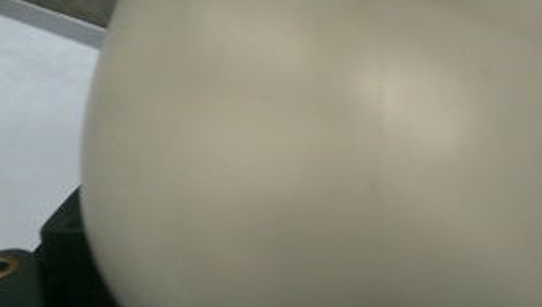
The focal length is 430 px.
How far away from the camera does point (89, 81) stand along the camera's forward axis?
11.18 inches

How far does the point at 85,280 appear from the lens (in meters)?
0.075

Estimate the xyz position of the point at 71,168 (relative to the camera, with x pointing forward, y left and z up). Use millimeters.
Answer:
(241, 115, -9)

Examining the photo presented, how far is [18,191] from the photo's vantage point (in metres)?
0.231

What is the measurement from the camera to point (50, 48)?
0.304 m

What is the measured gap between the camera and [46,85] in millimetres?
281

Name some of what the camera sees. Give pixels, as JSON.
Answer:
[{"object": "cream bottle", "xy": [368, 142]}]

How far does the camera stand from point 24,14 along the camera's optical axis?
328 mm

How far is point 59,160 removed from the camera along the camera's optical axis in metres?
0.244

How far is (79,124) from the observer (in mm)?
261
